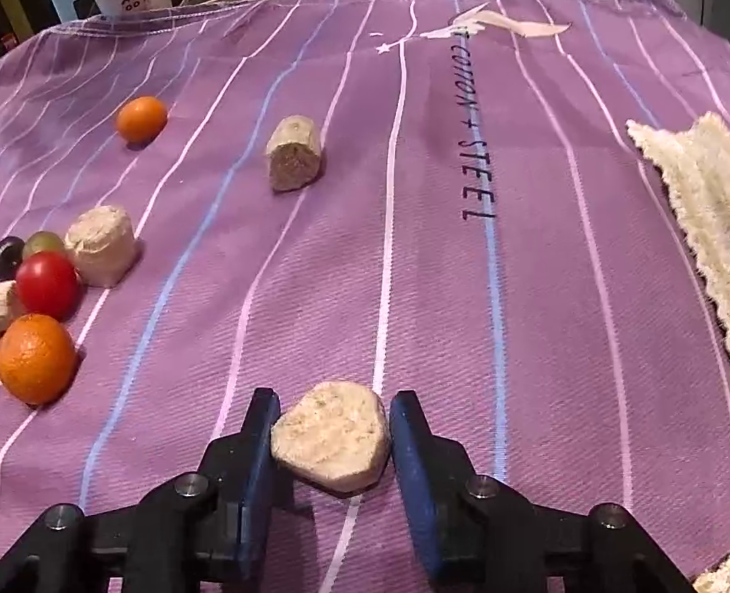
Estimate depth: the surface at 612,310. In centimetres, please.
Approx. 14.4 cm.
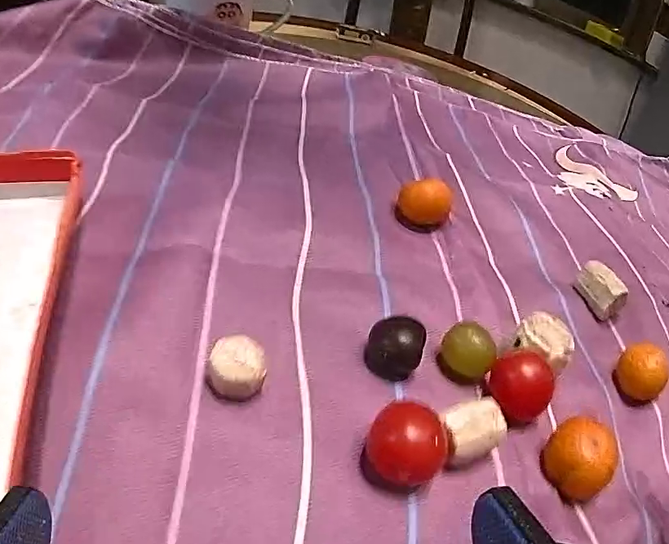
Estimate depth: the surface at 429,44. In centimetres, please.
Approx. 152.4 cm.
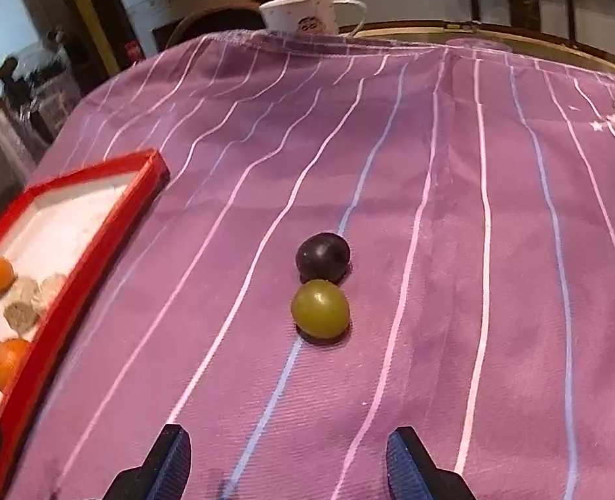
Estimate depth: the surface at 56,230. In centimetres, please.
Approx. 33.5 cm.
